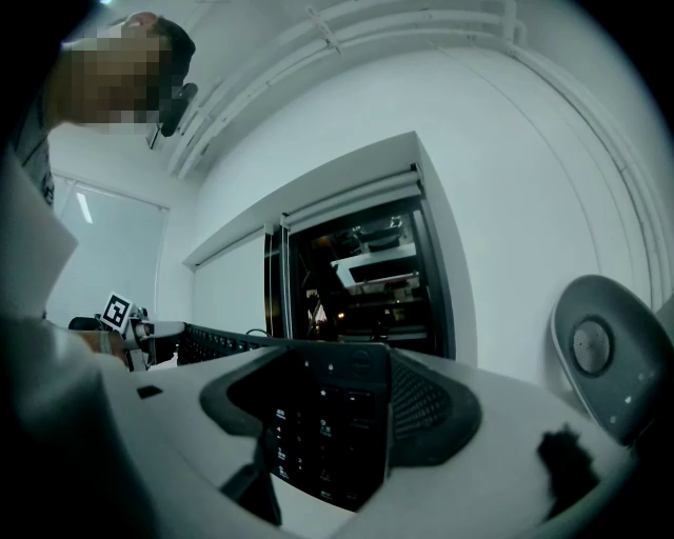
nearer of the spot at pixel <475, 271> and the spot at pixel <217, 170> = The spot at pixel <475, 271>.
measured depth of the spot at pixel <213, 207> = 1035 mm.
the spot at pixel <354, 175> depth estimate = 622 mm.
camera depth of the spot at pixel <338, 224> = 811 mm.
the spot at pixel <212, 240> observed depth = 995 mm.
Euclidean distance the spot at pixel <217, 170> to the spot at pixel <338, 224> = 1579 mm.
